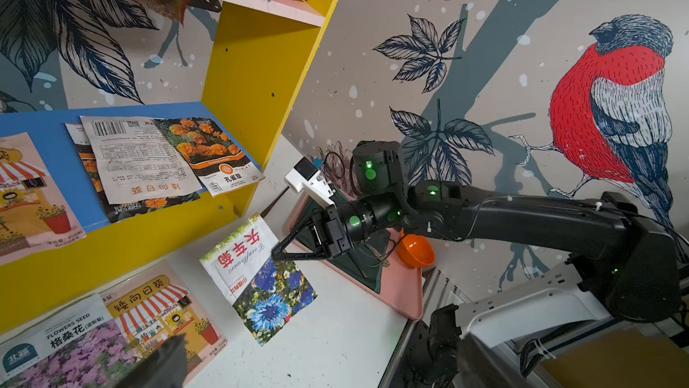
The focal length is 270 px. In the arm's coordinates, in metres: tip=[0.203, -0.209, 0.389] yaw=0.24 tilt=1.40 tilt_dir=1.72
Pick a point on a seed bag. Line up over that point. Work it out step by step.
Seed bag: pixel (258, 280)
Spot straight below the gripper: below the image
Error right in the image: about 0.024 m
Error up in the image: about 0.192 m
Image right, in the arm's axes = (cos(yaw), sin(yaw)) = (cos(0.24), sin(0.24)) = (0.971, 0.238)
Image up, in the arm's axes = (-sin(yaw), cos(yaw)) = (-0.238, 0.971)
Move = error right * image right + error up * image up = 0.024 * (0.971, 0.238) + 0.192 * (-0.238, 0.971) = (-0.022, 0.192) m
New position = tip + move = (0.203, -0.209) + (-0.022, 0.192) = (0.181, -0.017) m
Length of the move = sqrt((-0.022)^2 + 0.192^2) = 0.193 m
Lined up to begin with (within 0.02 m)? 0.193 >= 0.02, so no
